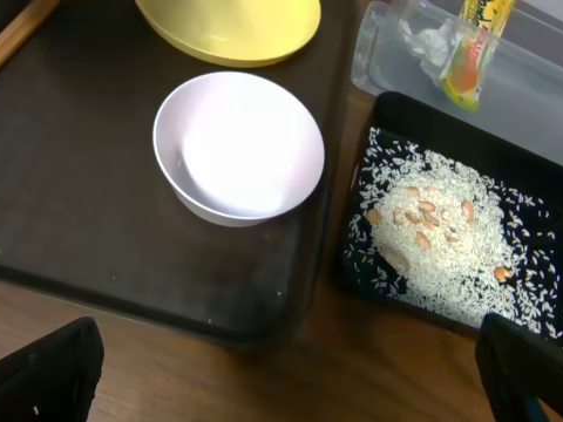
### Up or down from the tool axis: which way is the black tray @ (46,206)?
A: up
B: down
B

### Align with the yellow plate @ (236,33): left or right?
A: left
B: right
A

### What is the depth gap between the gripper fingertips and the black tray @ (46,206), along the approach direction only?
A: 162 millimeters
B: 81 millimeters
A

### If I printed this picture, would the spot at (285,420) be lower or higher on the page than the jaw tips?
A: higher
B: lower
B

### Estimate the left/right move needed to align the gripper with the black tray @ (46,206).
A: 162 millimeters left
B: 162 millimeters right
A

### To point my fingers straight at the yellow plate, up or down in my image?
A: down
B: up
B

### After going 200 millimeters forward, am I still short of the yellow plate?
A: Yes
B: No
A

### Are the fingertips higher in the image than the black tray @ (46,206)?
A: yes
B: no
B

